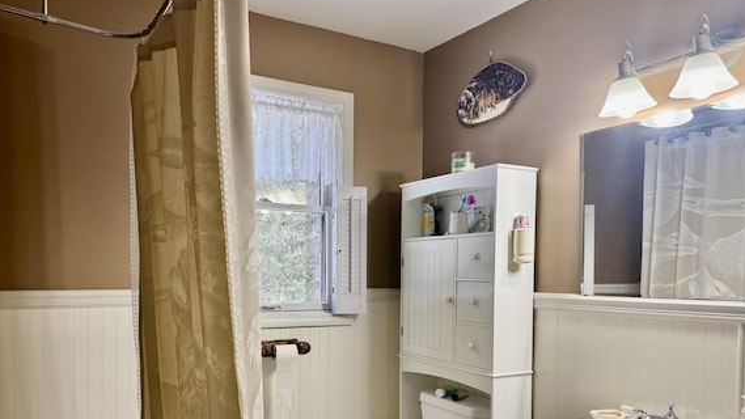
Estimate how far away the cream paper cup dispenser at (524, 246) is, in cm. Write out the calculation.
Opposite edges: (522, 228), (523, 263)
True span ≈ 14.6 cm
Span in pixels = sqrt((523 - 522)^2 + (263 - 228)^2) = 35 px
Focal length ≈ 590 px
Distance from the camera = focal length * true span / span in pixels = 590 * 14.6 / 35 = 246.1 cm
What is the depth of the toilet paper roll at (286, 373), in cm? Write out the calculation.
Opposite edges: (287, 344), (285, 410)
True span ≈ 30.2 cm
Span in pixels = sqrt((287 - 285)^2 + (410 - 344)^2) = 66 px
Distance from the camera = focal length * true span / span in pixels = 590 * 30.2 / 66 = 270.0 cm
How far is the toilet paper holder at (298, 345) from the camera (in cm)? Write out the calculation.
Opposite edges: (261, 350), (311, 346)
True span ≈ 23.4 cm
Span in pixels = sqrt((311 - 261)^2 + (350 - 346)^2) = 50 px
Distance from the camera = focal length * true span / span in pixels = 590 * 23.4 / 50 = 276.1 cm
